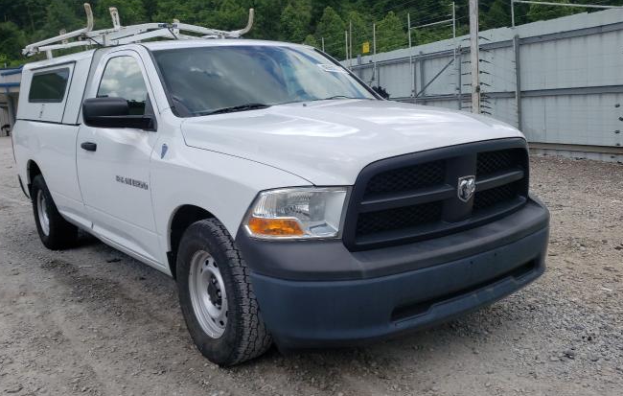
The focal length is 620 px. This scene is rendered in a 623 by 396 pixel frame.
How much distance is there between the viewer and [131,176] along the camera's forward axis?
4.15 meters

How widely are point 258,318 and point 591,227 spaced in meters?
4.62

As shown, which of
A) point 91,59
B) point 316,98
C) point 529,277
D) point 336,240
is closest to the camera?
point 336,240

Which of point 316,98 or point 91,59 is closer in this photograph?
point 316,98

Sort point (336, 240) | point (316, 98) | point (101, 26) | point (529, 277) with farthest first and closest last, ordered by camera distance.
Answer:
point (101, 26) → point (316, 98) → point (529, 277) → point (336, 240)

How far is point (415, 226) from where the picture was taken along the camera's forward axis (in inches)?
124

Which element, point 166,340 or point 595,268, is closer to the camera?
point 166,340

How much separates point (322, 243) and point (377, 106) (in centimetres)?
146

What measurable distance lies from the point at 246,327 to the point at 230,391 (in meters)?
0.37

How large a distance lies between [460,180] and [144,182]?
6.55 feet

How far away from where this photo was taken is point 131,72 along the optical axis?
4471 mm

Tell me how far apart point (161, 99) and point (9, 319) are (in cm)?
204

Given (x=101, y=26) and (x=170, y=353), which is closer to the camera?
(x=170, y=353)

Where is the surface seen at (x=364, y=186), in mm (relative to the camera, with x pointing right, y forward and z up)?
(248, 2907, 54)

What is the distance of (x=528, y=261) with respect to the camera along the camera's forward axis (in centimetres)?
360

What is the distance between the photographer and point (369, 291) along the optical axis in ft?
9.37

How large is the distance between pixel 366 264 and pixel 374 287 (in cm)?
11

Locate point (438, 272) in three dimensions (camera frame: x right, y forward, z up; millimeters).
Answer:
(613, 3009, -361)

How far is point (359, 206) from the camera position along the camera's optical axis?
291cm

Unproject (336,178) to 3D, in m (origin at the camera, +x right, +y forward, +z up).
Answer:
(0.12, 2.91, 0.09)

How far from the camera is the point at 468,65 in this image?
50.1 feet

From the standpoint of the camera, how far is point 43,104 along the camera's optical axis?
6077 mm

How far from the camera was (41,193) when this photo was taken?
6.52 m
